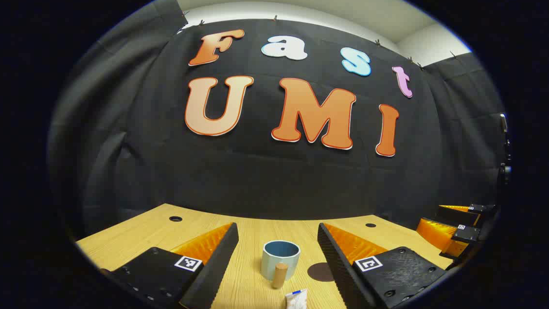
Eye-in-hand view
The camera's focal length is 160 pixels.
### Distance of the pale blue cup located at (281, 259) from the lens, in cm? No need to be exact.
22 cm.

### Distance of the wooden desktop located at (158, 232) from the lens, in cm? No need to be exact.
32 cm.

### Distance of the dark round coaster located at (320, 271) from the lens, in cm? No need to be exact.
25 cm.

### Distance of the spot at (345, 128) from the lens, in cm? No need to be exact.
66 cm.

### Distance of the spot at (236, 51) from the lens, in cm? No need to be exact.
65 cm.

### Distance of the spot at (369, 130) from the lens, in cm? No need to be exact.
67 cm.

